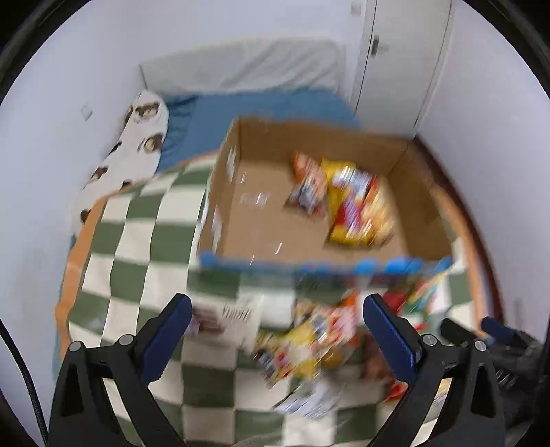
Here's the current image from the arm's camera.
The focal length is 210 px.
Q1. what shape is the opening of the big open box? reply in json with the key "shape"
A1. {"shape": "rectangle"}

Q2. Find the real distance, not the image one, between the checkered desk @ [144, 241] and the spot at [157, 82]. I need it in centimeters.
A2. 147.8 centimetres

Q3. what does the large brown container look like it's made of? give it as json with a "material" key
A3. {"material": "cardboard"}

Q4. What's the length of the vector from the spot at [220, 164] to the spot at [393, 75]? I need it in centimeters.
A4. 211.2 centimetres

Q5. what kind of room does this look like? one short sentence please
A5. it looks like a bedroom, with a bed behind the table.

